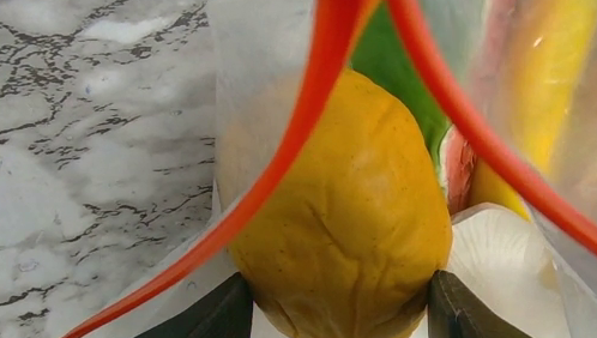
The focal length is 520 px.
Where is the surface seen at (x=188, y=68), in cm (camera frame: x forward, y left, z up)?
(15.1, 2.9, 2.7)

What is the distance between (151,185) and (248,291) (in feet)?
0.142

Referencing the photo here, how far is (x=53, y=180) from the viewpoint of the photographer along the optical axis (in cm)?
14.2

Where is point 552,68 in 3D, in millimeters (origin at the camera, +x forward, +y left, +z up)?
(183, -92, 37)

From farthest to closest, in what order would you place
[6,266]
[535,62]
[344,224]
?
[535,62], [6,266], [344,224]

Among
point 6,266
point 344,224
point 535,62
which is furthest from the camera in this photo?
point 535,62

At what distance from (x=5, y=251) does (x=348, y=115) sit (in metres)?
0.095

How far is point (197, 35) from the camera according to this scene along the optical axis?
150 mm

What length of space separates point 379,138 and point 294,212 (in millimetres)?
26

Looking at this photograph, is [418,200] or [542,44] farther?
[542,44]

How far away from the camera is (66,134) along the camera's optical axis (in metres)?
0.141

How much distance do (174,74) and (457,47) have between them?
9.7 cm

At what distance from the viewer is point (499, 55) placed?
0.612 ft

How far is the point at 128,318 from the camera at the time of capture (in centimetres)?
16.1

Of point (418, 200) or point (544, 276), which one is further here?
point (544, 276)

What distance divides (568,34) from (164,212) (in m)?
0.154

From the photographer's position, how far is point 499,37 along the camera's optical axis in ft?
0.612

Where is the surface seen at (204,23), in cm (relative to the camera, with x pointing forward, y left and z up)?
(15.0, 2.5, 3.9)

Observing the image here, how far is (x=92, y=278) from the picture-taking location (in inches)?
6.02

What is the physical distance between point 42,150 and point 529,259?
16.2 centimetres

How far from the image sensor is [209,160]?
160 mm

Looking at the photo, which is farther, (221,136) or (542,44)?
(542,44)

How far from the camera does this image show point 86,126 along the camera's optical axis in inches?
5.63
